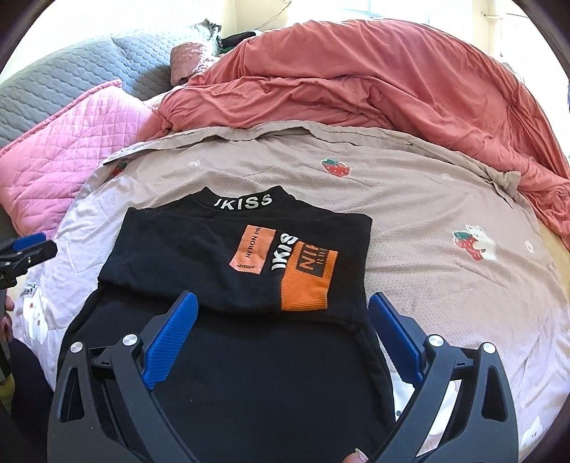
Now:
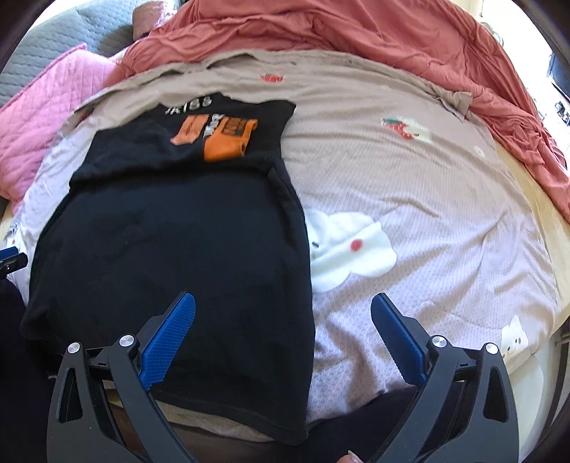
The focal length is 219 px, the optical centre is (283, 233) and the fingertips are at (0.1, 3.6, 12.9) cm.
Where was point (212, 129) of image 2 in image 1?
[284, 258]
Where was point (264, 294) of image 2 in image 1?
out of view
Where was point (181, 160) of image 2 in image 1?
[250, 308]
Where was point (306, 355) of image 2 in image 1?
out of view
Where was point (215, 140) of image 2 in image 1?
[292, 281]
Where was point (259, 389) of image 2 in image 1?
out of view
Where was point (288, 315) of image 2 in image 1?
out of view
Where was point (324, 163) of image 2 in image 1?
[407, 312]
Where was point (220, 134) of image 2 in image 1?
[295, 269]
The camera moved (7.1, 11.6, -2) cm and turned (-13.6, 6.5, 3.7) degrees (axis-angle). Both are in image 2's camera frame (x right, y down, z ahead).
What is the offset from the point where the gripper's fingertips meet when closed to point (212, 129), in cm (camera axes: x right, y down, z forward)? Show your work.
In image 1: (284, 258)
Lens distortion: too large to triangulate
Estimated depth: about 27.1 cm
Right of the camera: about -9.9 cm
Down from the camera: about -14.7 cm
Offset = (right, down, depth) - fingertips = (-9.9, -14.7, 27.1) - (0.1, 3.6, 12.9) = (-10.0, -18.3, 14.2) cm
Between the fingers? no
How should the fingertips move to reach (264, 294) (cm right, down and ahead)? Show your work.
In image 1: out of view, so can't triangulate
Estimated depth: about 16.7 cm
Right of the camera = (x - centre x) * depth / focal length = (264 - 283) * 16.7 / 219 = -1.4 cm
Down from the camera = (y - centre y) * depth / focal length = (294 - 233) * 16.7 / 219 = 4.7 cm
Offset = (right, down, depth) - fingertips = (-1.4, 4.7, 16.7) - (0.1, 3.6, 12.9) = (-1.5, 1.1, 3.8) cm
Between the fingers? no
